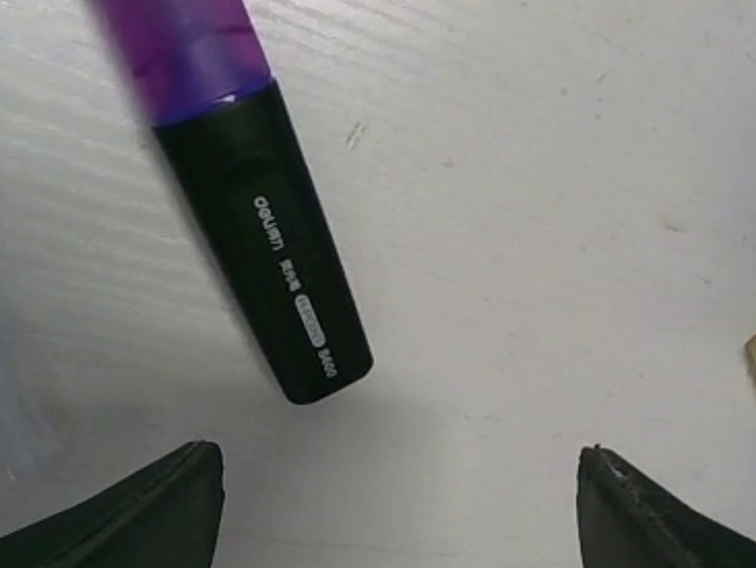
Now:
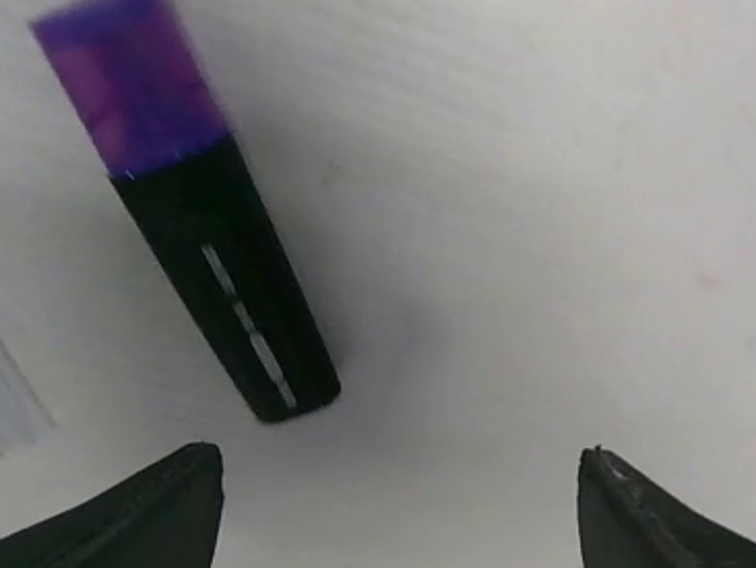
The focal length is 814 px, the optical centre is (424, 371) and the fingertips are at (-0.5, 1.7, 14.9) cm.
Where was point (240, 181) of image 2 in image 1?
[284, 128]
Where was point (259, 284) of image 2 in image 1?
[302, 240]
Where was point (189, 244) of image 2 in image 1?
[237, 195]
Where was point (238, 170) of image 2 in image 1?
[281, 116]
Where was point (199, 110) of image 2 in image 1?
[245, 53]
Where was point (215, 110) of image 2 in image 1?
[260, 53]
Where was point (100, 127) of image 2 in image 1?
[150, 71]
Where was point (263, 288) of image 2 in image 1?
[306, 245]
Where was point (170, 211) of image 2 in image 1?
[217, 159]
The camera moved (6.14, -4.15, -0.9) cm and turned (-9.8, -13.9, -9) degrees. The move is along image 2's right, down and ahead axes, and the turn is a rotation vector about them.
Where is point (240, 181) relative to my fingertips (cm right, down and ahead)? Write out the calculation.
In image 1: (284, 128)
Lens distortion: small
With the camera's turn undone = (284, 128) rotated by (9.8, 13.9, 9) degrees = (534, -36)
Shift in x = 534 - 240 = 294 px
Pixels from centre = 534 - 424 = 110 px
Depth = (focal length * move right - pixels from centre * move ahead) / shift = (814 * 6.14 - 110 * (-0.9)) / 294 = (4997.96 - (-99)) / 294 = 5096.96 / 294 = 17.3 cm
Right of the camera = (x - centre x) * depth / focal length = (240 - 424) * 17.3 / 814 = -3.9 cm
Down from the camera = (y - centre y) * depth / focal length = (181 - 371) * 17.3 / 814 = -4.0 cm
Offset = (right, down, depth) - fingertips = (-3.9, -4.0, 17.3) - (-0.5, 1.7, 14.9) = (-3.4, -5.7, 2.4) cm
Between the fingers? no
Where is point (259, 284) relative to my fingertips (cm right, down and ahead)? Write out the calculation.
In image 1: (302, 240)
Lens distortion: small
With the camera's turn undone = (302, 240) rotated by (9.8, 13.9, 9) degrees = (534, 90)
Shift in x = 534 - 259 = 275 px
Pixels from centre = 534 - 424 = 110 px
Depth = (focal length * move right - pixels from centre * move ahead) / shift = (814 * 6.14 - 110 * (-0.9)) / 275 = (4997.96 - (-99)) / 275 = 5096.96 / 275 = 18.5 cm
Right of the camera = (x - centre x) * depth / focal length = (259 - 424) * 18.5 / 814 = -3.8 cm
Down from the camera = (y - centre y) * depth / focal length = (284 - 371) * 18.5 / 814 = -2.0 cm
Offset = (right, down, depth) - fingertips = (-3.8, -2.0, 18.5) - (-0.5, 1.7, 14.9) = (-3.3, -3.7, 3.6) cm
Between the fingers? no
